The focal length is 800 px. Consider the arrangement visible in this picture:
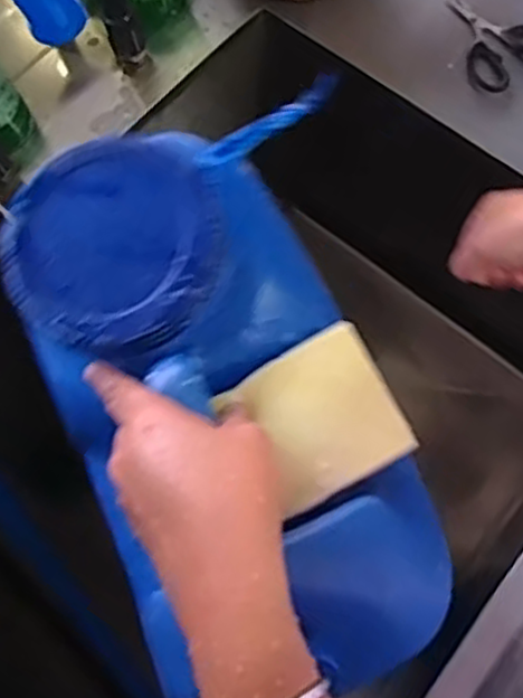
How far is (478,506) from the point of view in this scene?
3.016 feet

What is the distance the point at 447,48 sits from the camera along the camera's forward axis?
2.097 feet

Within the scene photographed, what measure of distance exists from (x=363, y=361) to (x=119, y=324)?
13.2 centimetres

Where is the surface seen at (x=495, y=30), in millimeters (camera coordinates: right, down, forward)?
(197, -267, 636)

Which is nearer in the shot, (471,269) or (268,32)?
(471,269)

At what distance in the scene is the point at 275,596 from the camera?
345 millimetres

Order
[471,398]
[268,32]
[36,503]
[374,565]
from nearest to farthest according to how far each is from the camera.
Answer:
1. [374,565]
2. [268,32]
3. [36,503]
4. [471,398]

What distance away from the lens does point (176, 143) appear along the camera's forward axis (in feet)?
1.546

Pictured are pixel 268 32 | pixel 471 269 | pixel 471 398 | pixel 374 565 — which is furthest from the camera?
pixel 471 398

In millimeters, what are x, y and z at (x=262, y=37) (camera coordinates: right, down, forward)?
(0, -277, 685)

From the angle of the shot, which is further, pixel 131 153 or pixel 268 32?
pixel 268 32

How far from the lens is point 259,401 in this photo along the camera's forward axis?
0.441 m

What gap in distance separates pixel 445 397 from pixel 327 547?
0.550 m

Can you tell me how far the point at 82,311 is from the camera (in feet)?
1.429

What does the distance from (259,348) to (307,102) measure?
15.7 cm

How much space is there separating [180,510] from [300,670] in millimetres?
80

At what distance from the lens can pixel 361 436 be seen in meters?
0.433

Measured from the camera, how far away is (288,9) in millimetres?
665

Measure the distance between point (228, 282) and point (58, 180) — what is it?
114mm

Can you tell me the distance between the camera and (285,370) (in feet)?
1.452

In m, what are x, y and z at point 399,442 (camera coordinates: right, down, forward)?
(0.073, 0.048, 0.430)

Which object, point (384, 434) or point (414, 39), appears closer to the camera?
point (384, 434)

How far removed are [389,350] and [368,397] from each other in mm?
520
